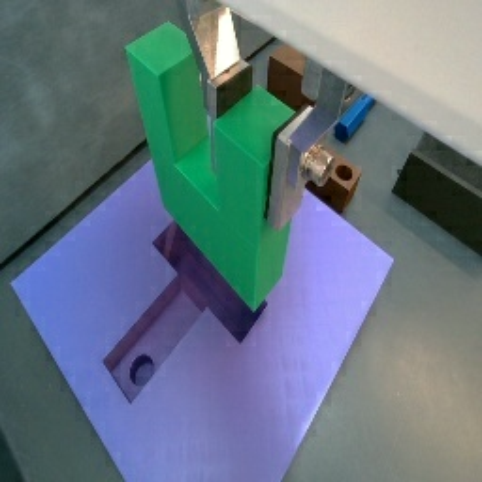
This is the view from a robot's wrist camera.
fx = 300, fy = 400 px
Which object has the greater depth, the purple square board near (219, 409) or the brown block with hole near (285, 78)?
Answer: I think the brown block with hole.
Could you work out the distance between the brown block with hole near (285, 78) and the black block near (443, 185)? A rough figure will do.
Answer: Looks like 190 millimeters.
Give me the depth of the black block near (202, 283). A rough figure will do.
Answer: The depth is 256 millimeters.
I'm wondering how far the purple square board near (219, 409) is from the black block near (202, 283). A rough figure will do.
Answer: ~83 millimeters
